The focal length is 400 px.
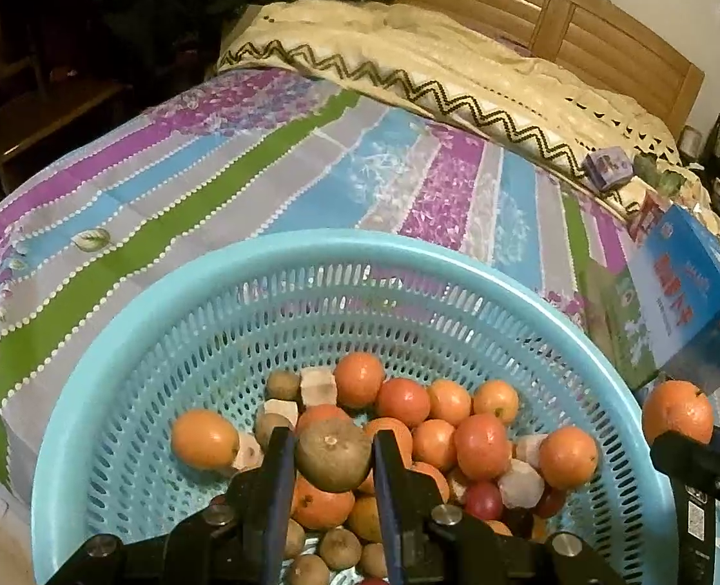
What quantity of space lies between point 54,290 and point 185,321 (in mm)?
188

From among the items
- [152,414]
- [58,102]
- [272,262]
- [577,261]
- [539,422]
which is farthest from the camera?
[58,102]

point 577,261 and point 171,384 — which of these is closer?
point 171,384

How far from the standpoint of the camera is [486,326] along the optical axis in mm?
287

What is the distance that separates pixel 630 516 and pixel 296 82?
0.82 metres

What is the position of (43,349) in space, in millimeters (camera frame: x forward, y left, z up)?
(234, 246, -36)

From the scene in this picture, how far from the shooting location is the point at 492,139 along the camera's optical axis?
2.392 ft

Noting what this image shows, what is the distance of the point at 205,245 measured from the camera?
0.36m

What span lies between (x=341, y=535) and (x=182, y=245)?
0.950 ft

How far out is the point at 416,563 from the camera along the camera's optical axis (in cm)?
6.3

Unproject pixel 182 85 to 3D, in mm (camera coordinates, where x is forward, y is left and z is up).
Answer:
(1012, 524, 654)

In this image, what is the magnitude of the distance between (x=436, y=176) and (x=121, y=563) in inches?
23.03

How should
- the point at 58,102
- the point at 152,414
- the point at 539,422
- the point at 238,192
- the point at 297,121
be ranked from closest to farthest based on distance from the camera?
1. the point at 152,414
2. the point at 539,422
3. the point at 238,192
4. the point at 297,121
5. the point at 58,102

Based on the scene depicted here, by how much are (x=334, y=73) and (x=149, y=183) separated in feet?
1.71

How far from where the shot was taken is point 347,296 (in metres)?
0.28

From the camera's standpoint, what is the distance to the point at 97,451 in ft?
0.44

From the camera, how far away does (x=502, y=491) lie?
22.6cm

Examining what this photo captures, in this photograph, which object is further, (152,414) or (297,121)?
(297,121)

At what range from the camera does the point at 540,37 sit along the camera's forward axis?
130.7 cm

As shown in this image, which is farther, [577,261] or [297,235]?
[577,261]

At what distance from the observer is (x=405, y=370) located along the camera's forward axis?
1.006 ft

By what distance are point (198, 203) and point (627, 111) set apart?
1488 millimetres

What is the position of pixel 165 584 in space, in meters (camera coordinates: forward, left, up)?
(0.049, 0.033, -0.050)
